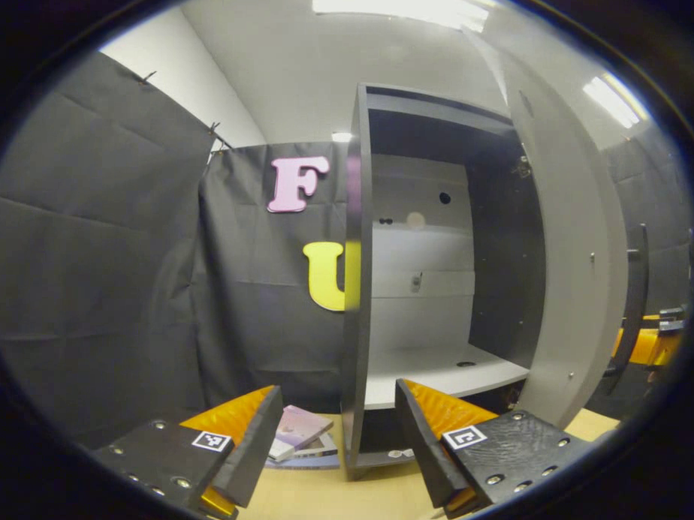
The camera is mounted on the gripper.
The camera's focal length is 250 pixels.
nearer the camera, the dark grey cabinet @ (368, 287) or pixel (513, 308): The dark grey cabinet @ (368, 287)
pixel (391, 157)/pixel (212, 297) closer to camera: Pixel (391, 157)
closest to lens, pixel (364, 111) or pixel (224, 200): Pixel (364, 111)
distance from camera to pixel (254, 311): 90.7 centimeters
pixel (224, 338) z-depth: 87.4 centimeters
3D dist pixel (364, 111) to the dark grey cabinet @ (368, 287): 36.3 centimeters
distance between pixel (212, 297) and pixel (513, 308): 106.3 centimeters
